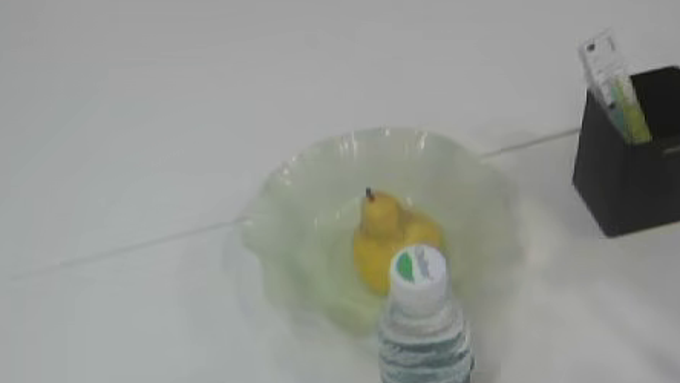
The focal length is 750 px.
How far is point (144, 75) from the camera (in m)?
0.877
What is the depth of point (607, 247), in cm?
61.8
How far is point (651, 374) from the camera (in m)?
0.540
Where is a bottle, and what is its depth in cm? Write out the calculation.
Pixel: (425, 343)
Edges: (380, 345), (468, 335)
Span in pixels = √((468 - 380)² + (345 - 335)²) = 89 px
Actual span ≈ 5.2 cm
Depth = focal length · actual span / span in pixels = 750 · 5.2 / 89 = 43.8 cm
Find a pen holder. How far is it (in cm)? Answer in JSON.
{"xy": [633, 186], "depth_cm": 57.9}
